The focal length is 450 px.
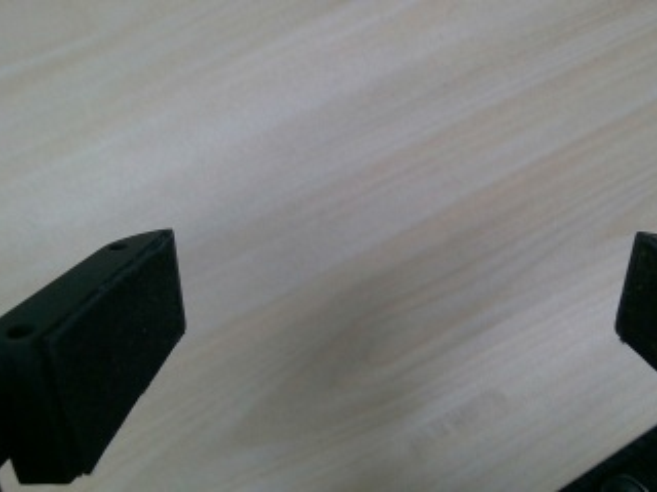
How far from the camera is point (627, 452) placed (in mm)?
149

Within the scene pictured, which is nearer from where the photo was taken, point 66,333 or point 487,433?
point 66,333

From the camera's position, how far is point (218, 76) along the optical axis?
0.575 ft

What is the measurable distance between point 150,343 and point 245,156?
0.320 feet

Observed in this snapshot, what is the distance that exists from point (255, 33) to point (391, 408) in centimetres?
15.1

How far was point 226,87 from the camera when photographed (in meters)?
0.174

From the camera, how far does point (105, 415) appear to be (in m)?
0.073

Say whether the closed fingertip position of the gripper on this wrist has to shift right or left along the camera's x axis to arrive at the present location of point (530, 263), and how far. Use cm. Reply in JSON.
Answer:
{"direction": "right", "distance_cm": 5.6}

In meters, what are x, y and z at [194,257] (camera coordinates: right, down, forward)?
(-0.047, 0.004, 0.163)

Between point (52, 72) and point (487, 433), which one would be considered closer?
point (487, 433)

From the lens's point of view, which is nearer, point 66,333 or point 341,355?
point 66,333

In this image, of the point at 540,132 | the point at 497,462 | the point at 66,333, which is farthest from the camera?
the point at 540,132

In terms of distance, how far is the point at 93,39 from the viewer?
0.584ft

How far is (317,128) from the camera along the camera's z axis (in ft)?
0.561

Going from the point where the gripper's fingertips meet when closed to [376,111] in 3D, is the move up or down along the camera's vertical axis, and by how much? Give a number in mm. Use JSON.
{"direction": "up", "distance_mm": 54}

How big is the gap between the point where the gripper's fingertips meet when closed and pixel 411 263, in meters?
0.053

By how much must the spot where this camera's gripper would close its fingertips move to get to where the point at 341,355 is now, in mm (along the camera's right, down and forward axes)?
(-15, 36, 47)

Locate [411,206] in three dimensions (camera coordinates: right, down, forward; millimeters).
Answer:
(31, -15, 166)

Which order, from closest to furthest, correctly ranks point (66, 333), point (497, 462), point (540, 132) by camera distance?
point (66, 333)
point (497, 462)
point (540, 132)

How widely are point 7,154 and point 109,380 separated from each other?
0.136 metres

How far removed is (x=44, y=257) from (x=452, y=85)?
16.3cm

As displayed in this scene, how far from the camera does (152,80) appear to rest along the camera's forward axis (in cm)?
17.5

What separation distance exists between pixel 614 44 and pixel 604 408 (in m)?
0.149

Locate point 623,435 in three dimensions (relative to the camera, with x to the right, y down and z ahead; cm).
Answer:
(10.6, 6.9, 15.1)

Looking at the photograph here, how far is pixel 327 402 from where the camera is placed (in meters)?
0.154

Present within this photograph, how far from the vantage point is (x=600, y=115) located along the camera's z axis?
0.172 m

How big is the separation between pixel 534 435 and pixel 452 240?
0.075 m
